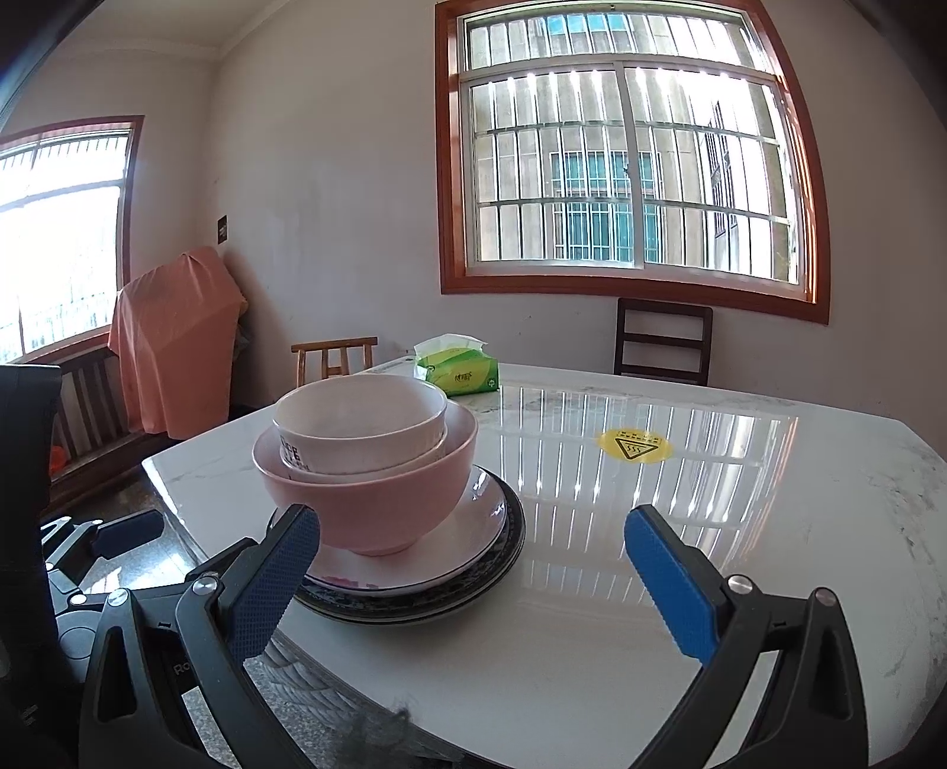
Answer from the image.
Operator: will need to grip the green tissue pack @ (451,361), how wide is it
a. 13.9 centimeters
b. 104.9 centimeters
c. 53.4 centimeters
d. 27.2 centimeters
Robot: a
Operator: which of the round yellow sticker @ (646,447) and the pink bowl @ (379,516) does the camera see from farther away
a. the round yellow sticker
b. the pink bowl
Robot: a
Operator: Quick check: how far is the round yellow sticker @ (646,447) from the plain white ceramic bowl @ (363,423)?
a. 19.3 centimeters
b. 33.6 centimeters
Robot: b
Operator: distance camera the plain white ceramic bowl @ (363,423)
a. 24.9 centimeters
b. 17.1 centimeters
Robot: a
